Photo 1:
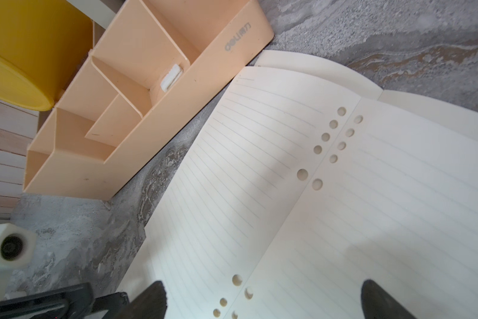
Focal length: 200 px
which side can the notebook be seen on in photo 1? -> right
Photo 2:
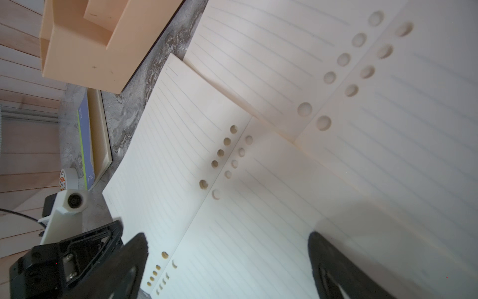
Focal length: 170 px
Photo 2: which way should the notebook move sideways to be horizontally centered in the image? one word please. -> left
